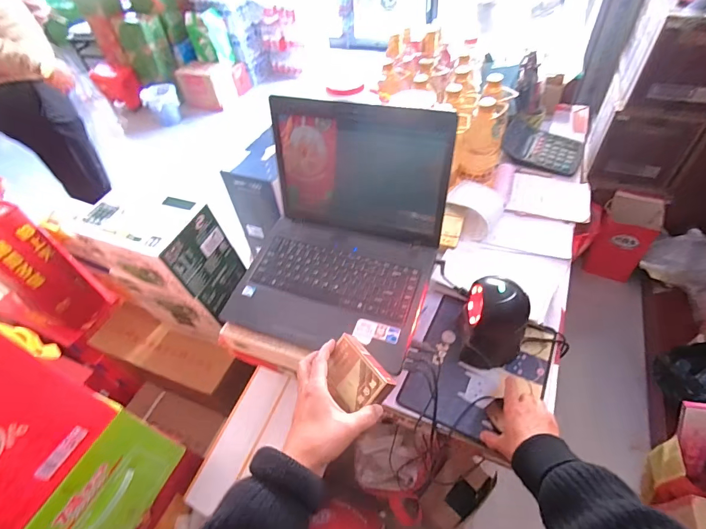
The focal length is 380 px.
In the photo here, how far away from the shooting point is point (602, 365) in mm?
1676

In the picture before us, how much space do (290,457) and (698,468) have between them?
1.247 m

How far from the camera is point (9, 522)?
1.608 feet

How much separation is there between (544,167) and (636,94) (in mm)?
850

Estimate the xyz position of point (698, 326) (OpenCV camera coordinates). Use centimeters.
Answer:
(139.2, 25.1, 152.4)

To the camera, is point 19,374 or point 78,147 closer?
point 19,374

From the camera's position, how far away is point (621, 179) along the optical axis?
163.9 cm

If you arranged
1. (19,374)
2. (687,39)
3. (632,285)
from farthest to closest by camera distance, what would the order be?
1. (632,285)
2. (687,39)
3. (19,374)

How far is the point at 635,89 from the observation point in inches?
56.01

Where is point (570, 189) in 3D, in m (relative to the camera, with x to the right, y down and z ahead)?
(0.522, -0.179, 0.908)

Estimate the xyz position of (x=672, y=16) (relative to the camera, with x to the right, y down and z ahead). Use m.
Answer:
(1.062, -0.824, 1.257)

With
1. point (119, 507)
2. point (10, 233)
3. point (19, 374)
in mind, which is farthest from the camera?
point (10, 233)

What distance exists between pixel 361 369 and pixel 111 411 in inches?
17.12

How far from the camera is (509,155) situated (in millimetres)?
994

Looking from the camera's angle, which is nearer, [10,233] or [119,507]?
[119,507]

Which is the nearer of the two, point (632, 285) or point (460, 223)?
point (460, 223)

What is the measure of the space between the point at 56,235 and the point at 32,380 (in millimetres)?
711

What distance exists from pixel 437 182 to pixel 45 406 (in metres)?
0.660

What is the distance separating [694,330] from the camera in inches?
58.03

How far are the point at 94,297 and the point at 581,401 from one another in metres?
1.912

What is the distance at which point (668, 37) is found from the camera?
1271 mm

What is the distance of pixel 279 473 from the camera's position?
343 millimetres

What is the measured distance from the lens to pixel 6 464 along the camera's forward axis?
1.537 feet
